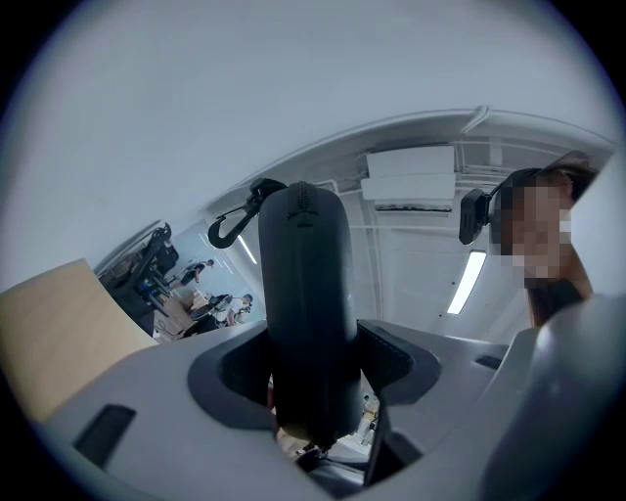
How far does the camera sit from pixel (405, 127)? Looks like 115 cm.
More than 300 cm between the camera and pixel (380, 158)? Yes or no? no
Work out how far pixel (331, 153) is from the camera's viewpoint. Pixel (331, 153) sits about 190 cm away.
